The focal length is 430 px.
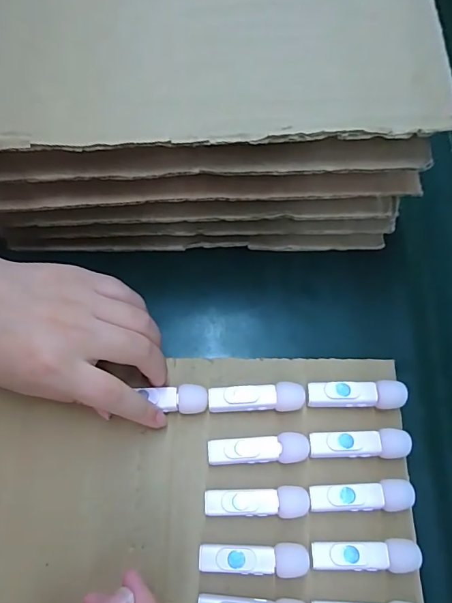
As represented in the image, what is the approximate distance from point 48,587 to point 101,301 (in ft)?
0.579

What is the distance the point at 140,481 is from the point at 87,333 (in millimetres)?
104

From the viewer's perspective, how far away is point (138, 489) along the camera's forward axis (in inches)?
10.22

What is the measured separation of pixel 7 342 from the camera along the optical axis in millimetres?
229

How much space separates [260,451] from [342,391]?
69 millimetres

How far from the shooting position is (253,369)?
0.992 ft

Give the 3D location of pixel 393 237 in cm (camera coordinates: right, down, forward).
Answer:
(13.0, -4.4, 35.4)

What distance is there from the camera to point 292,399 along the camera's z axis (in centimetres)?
27.8

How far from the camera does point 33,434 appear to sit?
27.7cm

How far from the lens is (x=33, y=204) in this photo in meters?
0.302

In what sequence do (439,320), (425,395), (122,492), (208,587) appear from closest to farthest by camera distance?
(208,587)
(122,492)
(425,395)
(439,320)

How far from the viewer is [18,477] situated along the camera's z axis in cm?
26.1

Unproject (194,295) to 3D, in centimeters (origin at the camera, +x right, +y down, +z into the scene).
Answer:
(-2.5, 0.0, 33.9)

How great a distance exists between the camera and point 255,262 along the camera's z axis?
0.355 meters

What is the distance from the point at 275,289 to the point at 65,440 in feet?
0.624

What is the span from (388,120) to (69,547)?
12.37 inches

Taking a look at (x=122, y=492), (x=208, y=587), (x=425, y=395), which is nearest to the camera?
(x=208, y=587)

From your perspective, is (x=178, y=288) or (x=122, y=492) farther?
(x=178, y=288)

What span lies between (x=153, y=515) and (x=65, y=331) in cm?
12.7

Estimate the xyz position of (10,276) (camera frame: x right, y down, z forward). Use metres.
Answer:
(-0.125, -0.010, 0.253)

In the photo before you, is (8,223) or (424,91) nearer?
(424,91)

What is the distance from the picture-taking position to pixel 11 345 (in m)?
0.228

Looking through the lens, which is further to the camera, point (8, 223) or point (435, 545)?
point (8, 223)
